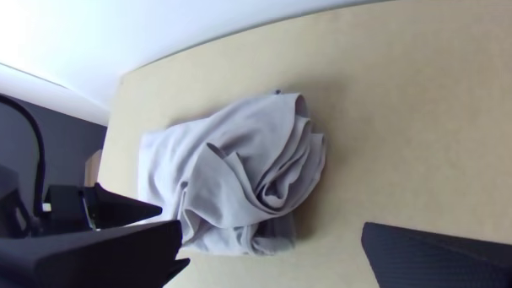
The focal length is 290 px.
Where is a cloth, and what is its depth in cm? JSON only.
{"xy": [230, 165], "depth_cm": 29.8}
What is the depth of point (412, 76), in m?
0.27
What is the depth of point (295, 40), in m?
0.37
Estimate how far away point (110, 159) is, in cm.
61.9
